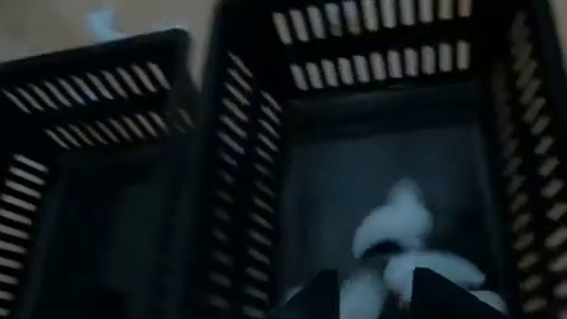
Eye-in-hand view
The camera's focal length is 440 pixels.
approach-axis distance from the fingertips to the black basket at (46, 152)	10.3 cm
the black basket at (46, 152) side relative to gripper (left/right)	left
